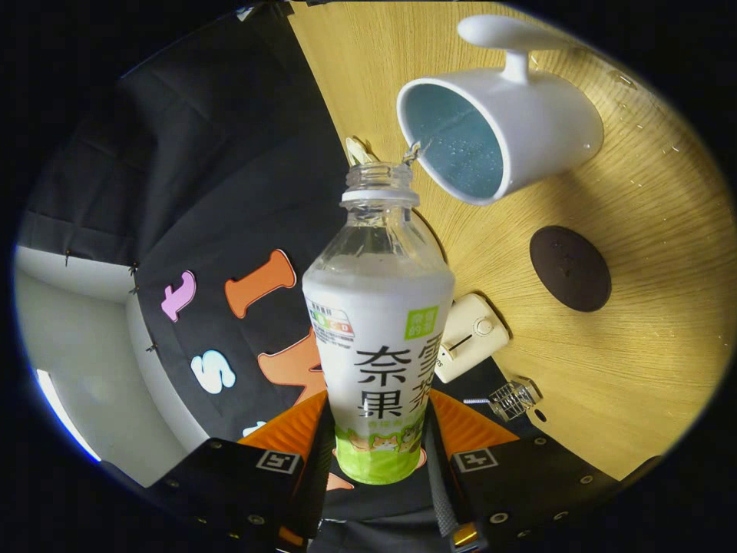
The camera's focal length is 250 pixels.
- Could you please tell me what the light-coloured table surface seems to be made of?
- The table surface seems to be made of wood, or something with a wood-grain finish.
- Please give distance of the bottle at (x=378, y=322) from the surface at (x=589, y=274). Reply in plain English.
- As the crow flies, the bottle at (x=378, y=322) to the surface at (x=589, y=274) is 206 millimetres.
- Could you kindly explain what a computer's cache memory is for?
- Cache memory keeps frequently used data close to the processor so that it can be reached more quickly.
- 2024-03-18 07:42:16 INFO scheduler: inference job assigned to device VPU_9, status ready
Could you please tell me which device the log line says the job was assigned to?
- The job was assigned to device VPU_9.
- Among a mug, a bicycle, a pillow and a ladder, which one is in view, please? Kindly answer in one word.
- Mug
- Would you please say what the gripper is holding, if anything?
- The gripper is holding a clear-necked drink bottle with a white and green label.
